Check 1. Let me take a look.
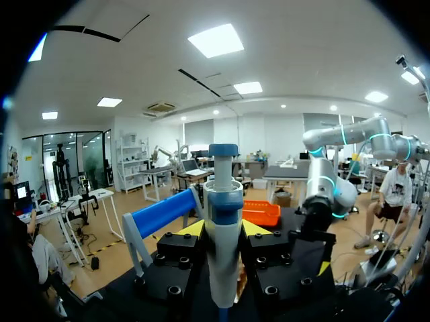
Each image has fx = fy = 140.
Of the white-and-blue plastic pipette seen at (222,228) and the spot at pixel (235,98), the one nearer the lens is the white-and-blue plastic pipette seen at (222,228).
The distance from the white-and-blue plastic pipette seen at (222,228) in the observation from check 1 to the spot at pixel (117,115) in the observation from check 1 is 5.29 meters.
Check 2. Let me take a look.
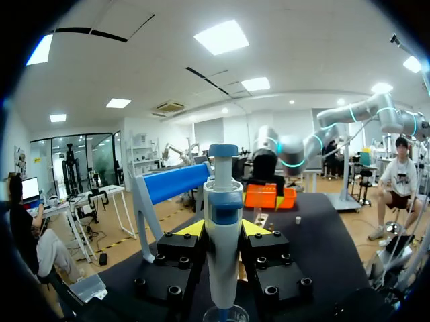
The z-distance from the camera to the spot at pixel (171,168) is 3.46 meters.
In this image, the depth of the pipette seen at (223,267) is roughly 0.09 meters.
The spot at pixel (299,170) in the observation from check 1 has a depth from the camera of 2.28 meters.
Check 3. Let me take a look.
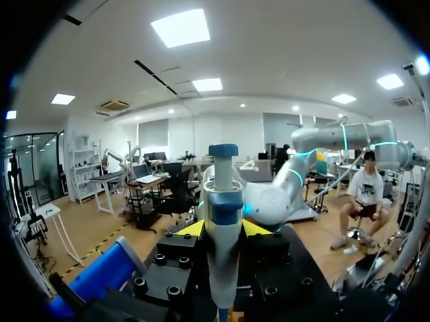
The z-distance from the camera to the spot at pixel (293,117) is 4.98 meters.
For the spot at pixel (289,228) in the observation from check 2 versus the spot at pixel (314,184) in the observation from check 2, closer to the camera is the spot at pixel (289,228) in the observation from check 2.
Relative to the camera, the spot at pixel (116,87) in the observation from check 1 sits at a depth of 1.97 meters.
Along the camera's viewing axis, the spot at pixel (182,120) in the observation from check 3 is 5.18 meters out.
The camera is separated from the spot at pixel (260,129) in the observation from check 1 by 5.13 meters.
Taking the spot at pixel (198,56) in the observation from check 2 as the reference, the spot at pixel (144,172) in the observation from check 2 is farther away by 2.66 meters.
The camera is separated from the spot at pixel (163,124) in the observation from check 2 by 5.39 meters.
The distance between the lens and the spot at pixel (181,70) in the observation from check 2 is 2.09 meters.
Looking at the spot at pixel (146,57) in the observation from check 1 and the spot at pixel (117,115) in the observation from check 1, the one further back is the spot at pixel (117,115) in the observation from check 1.
